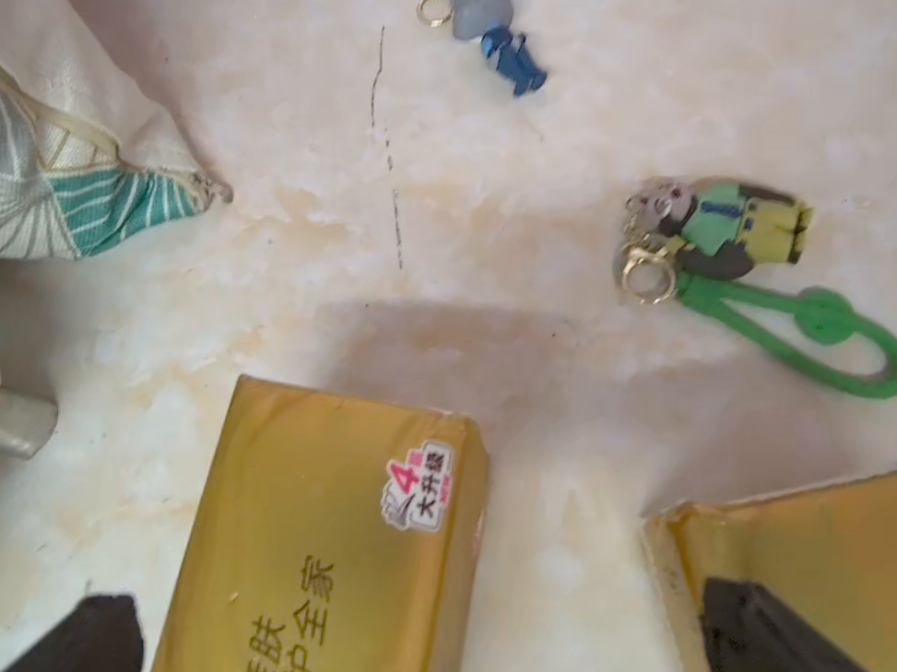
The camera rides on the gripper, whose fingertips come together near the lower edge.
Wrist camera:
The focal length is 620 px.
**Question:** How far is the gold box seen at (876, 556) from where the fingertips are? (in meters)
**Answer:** Around 0.140 metres to the gold box seen at (876, 556).

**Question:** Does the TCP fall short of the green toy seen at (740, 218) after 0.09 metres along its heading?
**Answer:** yes

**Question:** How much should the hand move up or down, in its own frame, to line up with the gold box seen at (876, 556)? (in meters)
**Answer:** In the gripper's frame, the vertical correction needed to align with the gold box seen at (876, 556) is 0.045 metres down.

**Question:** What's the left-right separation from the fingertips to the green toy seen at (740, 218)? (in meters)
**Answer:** That's 0.136 metres right.

